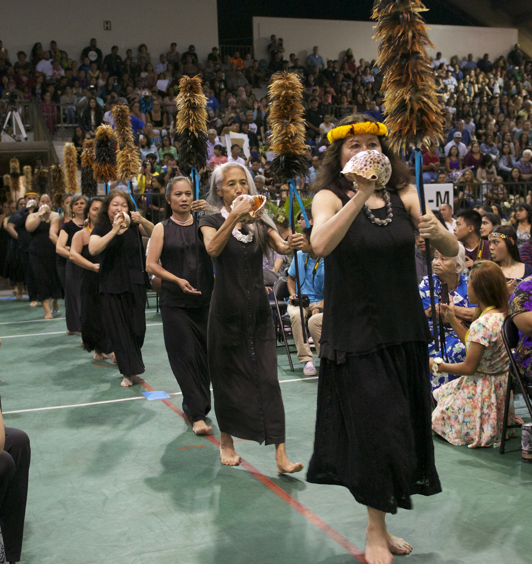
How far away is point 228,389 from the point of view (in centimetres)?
382

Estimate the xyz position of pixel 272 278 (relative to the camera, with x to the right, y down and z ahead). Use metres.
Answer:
(0.08, -0.04, 7.97)

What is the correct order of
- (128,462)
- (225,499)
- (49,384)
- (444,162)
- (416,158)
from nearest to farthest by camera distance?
(416,158) → (225,499) → (128,462) → (49,384) → (444,162)

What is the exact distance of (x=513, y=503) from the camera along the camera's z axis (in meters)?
3.26

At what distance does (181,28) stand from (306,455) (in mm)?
19173

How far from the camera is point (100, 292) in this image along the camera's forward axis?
19.3ft

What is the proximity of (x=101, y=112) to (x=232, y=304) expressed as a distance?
1297 centimetres

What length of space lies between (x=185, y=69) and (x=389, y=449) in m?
18.1

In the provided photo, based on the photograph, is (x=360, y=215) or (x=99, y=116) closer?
(x=360, y=215)

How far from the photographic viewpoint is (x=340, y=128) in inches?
104

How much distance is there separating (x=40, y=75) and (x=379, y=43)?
51.9ft

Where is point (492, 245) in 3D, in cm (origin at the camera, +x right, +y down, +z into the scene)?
(206, -33, 573)

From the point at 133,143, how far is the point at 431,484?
16.1ft

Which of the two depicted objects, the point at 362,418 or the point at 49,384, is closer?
the point at 362,418

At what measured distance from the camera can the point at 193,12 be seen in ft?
68.2

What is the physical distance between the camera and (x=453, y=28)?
2331 cm

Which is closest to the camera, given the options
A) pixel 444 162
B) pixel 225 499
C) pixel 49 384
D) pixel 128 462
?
pixel 225 499

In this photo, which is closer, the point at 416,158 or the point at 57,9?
the point at 416,158

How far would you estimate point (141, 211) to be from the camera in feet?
37.5

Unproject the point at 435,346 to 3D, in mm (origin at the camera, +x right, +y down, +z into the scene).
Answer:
(733, 280, 2738)

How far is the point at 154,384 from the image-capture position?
6.05 meters

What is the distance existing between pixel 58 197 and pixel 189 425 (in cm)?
743

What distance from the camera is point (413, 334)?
2.56 metres
